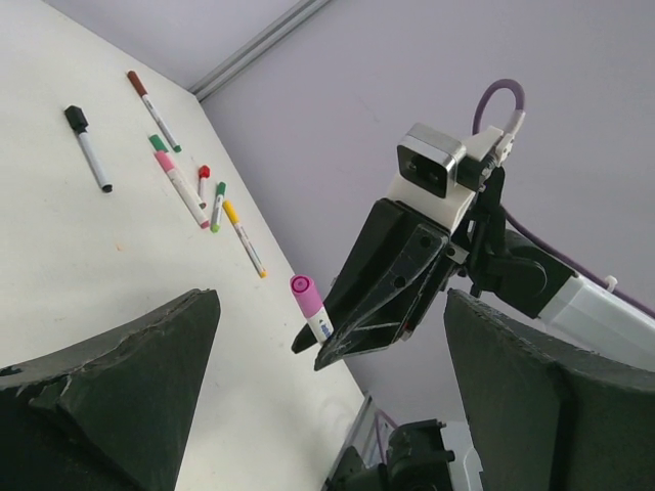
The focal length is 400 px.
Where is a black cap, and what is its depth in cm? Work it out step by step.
Pixel: (76, 118)
Edges: (70, 106), (82, 131)
Size in the image = √((82 - 70)² + (131 - 106)²) = 28 px
Actual size ≈ 3.0 cm
Distance = focal length · actual size / size in the image = 400 · 3.0 / 28 = 42.9 cm
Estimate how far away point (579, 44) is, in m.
0.69
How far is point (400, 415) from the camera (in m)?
0.78
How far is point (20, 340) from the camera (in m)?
0.26
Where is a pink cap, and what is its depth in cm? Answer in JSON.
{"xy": [303, 286], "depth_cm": 20.0}
